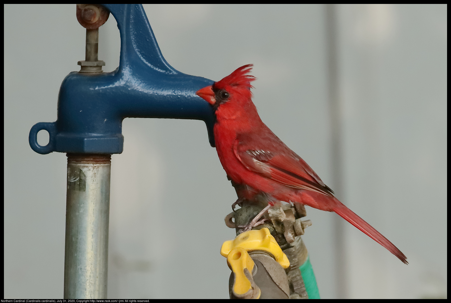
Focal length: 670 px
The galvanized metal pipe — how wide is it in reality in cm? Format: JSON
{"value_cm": 3.1}
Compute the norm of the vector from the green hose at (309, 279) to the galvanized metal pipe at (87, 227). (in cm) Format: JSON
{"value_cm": 18.5}
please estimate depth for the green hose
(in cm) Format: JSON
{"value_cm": 55.2}
